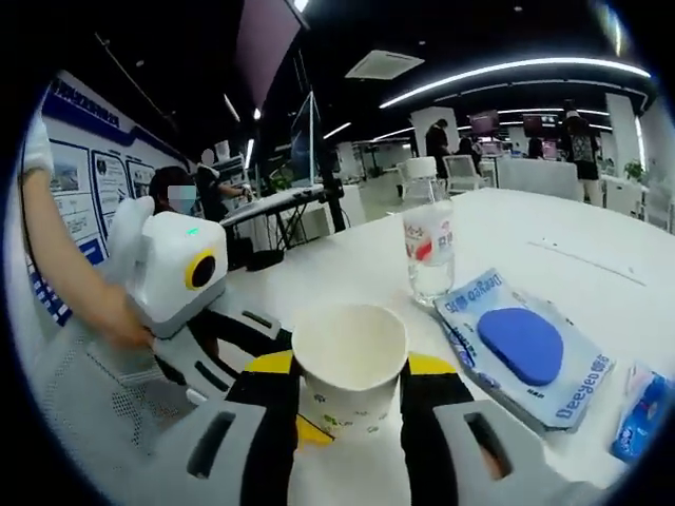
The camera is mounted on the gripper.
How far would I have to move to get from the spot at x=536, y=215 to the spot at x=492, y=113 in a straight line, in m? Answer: ~3.177m
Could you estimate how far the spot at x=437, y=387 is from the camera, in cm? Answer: ~7.0cm
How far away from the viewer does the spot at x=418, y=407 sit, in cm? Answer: ~6.0cm
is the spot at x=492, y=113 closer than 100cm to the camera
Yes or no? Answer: no
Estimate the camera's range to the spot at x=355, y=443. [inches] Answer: ~4.9in
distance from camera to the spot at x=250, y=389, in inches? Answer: ~2.6in
